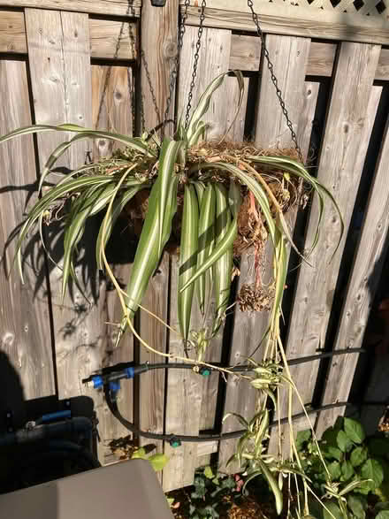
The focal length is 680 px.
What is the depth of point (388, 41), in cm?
185.5
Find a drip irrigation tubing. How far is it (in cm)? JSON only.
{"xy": [176, 438], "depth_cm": 212.6}
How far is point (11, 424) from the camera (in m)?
1.940
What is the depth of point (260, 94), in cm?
177.6
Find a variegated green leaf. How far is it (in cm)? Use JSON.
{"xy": [148, 248], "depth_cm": 129.6}
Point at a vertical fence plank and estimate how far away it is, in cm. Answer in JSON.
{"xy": [192, 380], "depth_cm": 210.0}
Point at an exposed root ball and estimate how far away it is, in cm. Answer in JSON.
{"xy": [255, 299], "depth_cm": 154.7}
